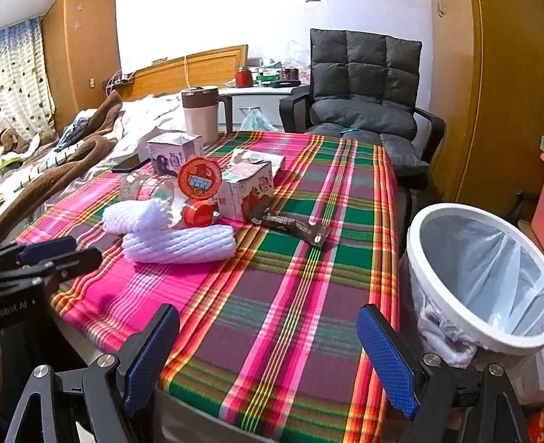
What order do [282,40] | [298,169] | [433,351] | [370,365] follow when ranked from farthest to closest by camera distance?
[282,40] > [298,169] > [433,351] > [370,365]

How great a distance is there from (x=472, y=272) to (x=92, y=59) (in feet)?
8.850

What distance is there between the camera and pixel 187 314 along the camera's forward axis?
0.188 metres

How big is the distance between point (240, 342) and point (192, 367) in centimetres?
3.9

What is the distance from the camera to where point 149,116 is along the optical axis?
1144mm

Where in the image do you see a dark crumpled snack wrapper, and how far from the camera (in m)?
(296, 226), 0.263 m

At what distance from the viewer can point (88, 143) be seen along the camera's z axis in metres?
0.789

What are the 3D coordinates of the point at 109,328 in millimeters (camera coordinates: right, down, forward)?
(-135, 86, 167)

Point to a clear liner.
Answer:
(483,285)

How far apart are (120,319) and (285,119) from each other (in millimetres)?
764

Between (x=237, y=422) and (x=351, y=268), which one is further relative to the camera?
(x=351, y=268)

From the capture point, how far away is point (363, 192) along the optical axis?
0.345 meters

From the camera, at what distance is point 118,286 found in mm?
210

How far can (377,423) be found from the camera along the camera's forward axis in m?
0.110

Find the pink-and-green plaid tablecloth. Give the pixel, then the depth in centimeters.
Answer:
[296,280], 21.7 centimeters

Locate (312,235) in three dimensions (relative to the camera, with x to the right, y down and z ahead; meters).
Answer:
(0.041, 0.014, 0.255)

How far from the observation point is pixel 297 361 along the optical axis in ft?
0.505

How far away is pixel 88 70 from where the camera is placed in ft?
4.900

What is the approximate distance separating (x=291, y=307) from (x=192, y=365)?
8.8 cm

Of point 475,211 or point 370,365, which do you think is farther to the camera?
point 475,211
